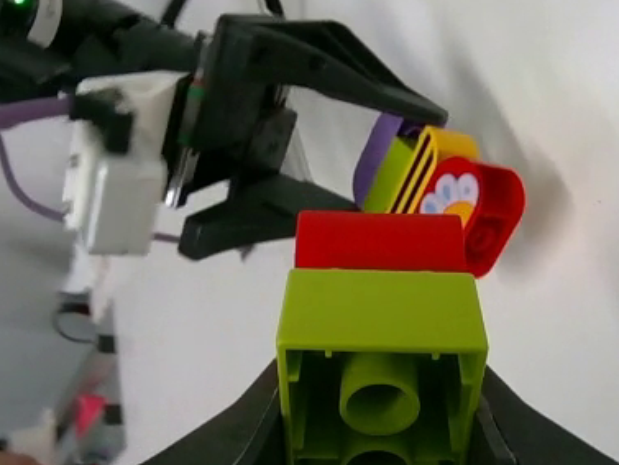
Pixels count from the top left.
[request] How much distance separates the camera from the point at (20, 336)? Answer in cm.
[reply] 157.8
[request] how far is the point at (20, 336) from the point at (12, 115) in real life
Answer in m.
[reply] 1.466
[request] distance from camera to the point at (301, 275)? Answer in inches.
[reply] 4.3
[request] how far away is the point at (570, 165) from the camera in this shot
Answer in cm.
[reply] 34.2
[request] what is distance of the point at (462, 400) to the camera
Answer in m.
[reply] 0.101
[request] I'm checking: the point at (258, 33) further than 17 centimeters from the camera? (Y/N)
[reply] Y.
